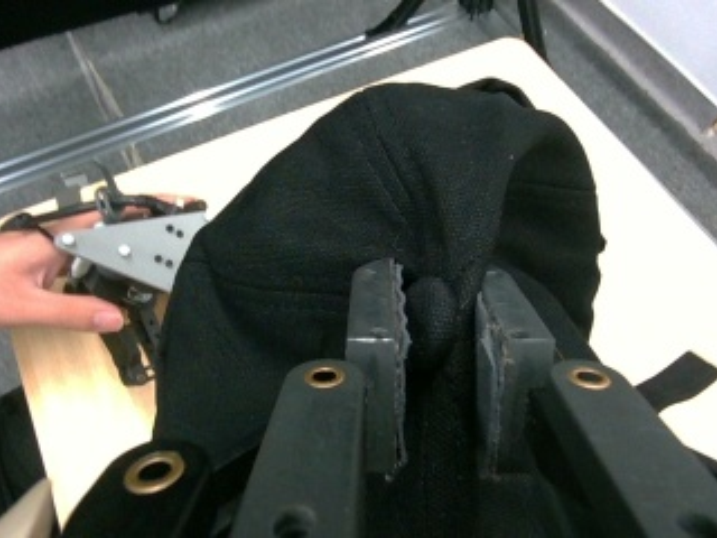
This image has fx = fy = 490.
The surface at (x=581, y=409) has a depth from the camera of 6.2 cm.
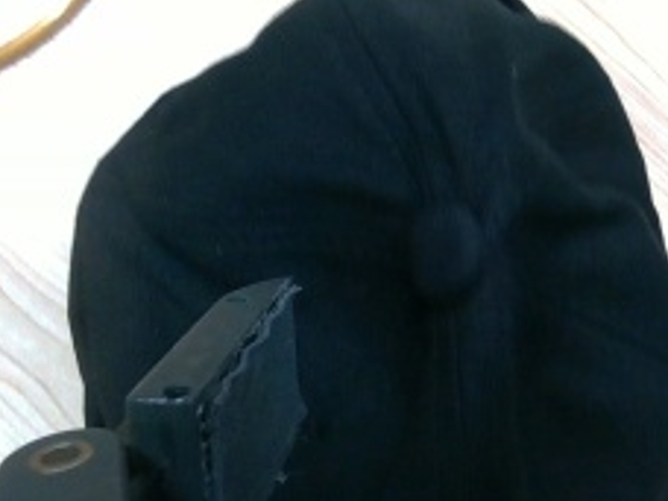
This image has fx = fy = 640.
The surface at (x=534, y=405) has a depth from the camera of 15.0 cm.
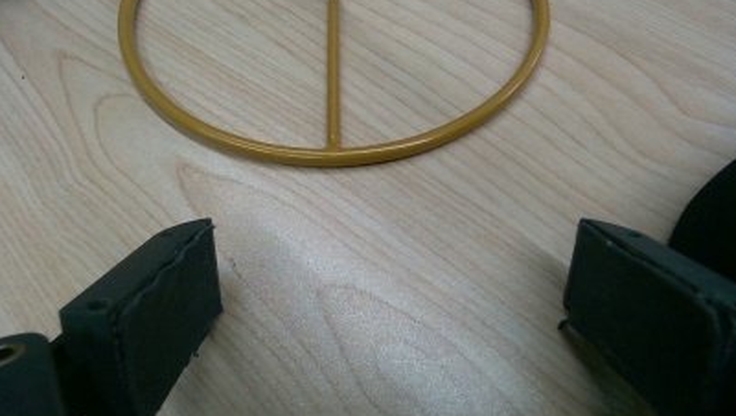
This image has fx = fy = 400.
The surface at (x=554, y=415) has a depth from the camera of 8.7 cm.
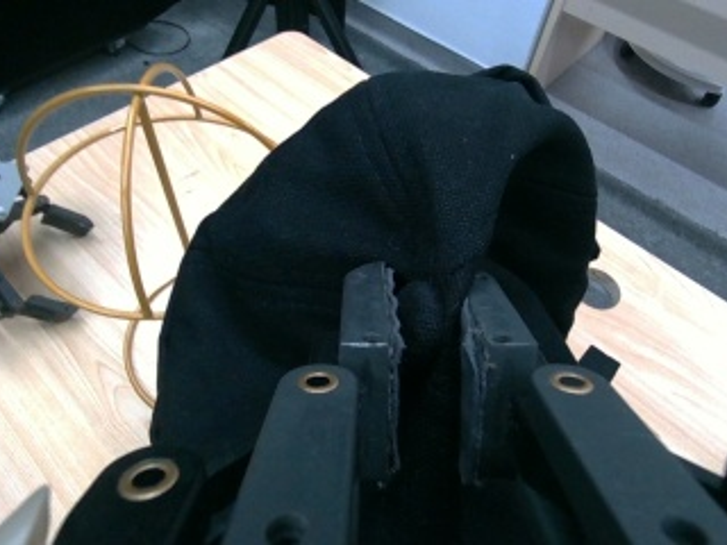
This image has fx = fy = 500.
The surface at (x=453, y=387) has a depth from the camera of 9.3 cm.
